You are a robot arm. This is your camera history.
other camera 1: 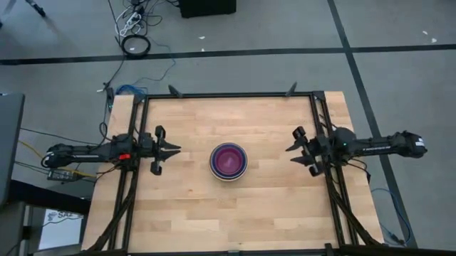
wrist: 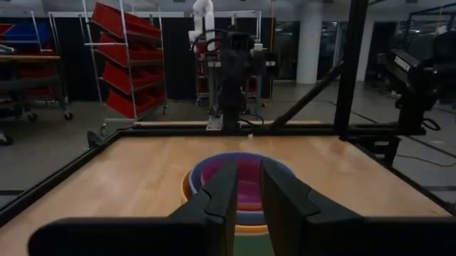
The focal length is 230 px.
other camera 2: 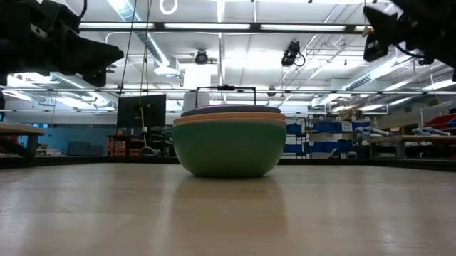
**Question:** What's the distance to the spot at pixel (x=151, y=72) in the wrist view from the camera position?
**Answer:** 12.4 ft

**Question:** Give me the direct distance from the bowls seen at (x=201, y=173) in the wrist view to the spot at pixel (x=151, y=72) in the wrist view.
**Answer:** 12.5 ft

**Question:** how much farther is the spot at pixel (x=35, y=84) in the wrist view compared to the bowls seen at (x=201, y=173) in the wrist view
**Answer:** 9.7 ft

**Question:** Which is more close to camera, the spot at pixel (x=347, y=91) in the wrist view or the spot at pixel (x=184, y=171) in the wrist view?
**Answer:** the spot at pixel (x=184, y=171) in the wrist view

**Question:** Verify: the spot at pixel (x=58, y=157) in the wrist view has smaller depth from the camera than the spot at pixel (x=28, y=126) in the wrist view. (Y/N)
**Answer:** Y

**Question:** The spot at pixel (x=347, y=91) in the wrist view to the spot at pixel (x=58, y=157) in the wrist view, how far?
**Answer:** 9.0 ft

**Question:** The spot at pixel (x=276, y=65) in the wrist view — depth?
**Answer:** 1.9 ft

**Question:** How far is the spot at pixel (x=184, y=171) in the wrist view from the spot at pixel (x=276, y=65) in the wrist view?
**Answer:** 1.1 ft

